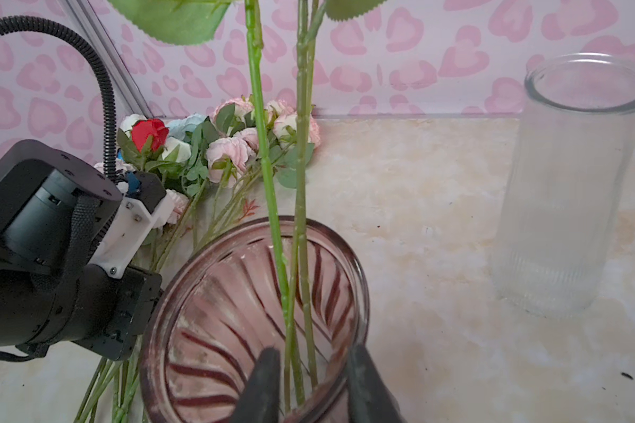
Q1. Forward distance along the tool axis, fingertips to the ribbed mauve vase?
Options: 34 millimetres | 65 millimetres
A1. 65 millimetres

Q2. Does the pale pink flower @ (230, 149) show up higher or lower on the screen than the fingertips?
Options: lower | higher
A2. higher

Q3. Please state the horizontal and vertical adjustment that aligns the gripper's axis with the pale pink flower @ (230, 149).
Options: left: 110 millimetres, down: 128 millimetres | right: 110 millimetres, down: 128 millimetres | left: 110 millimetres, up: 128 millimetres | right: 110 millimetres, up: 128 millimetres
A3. left: 110 millimetres, down: 128 millimetres

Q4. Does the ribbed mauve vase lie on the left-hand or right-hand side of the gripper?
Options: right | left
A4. left

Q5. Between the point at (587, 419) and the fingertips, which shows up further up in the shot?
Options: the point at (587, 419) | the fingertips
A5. the fingertips

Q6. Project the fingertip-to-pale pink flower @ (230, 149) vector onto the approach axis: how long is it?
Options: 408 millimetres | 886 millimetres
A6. 408 millimetres

